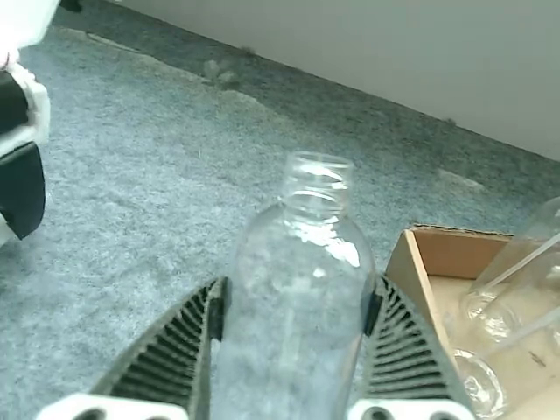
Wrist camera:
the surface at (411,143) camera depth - 0.386m
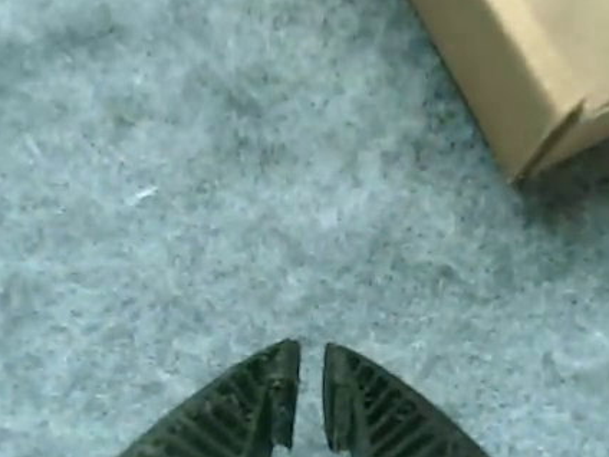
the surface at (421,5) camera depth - 0.140m
